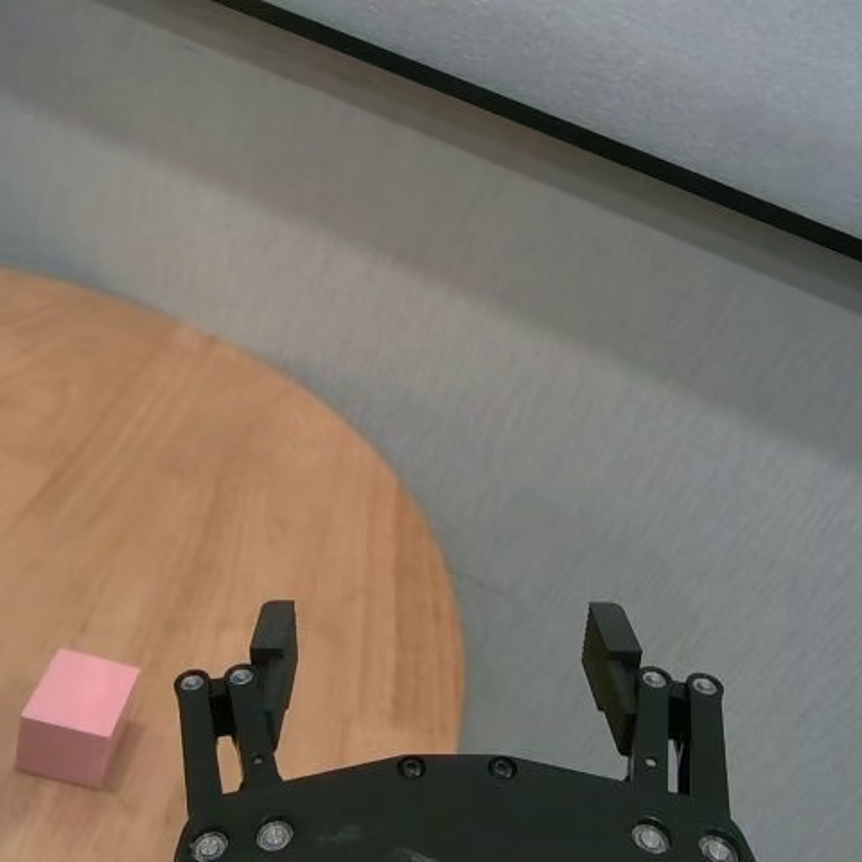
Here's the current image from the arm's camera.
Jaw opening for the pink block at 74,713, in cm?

3.2 centimeters or so.

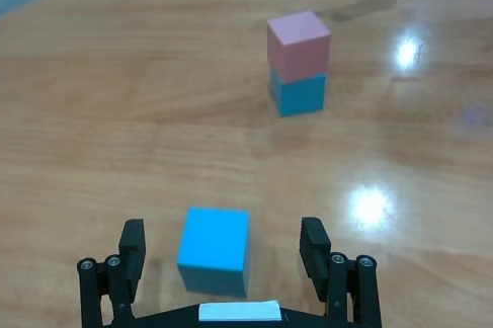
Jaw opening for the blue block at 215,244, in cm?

3.1 centimeters or so.

